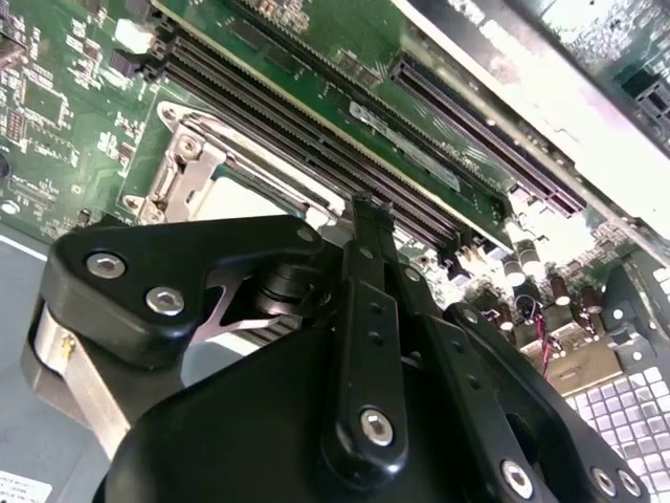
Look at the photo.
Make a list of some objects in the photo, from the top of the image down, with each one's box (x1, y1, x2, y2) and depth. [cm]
1. green motherboard: [0, 0, 665, 282], 17.5 cm
2. black RAM slot: [156, 36, 463, 248], 15.8 cm
3. black RAM slot: [392, 57, 585, 217], 13.0 cm
4. cylindrical capacitor: [518, 241, 545, 278], 18.0 cm
5. cylindrical capacitor: [504, 258, 526, 287], 18.3 cm
6. cylindrical capacitor: [550, 276, 571, 306], 18.8 cm
7. cylindrical capacitor: [581, 286, 603, 314], 18.6 cm
8. cylindrical capacitor: [496, 304, 514, 331], 20.0 cm

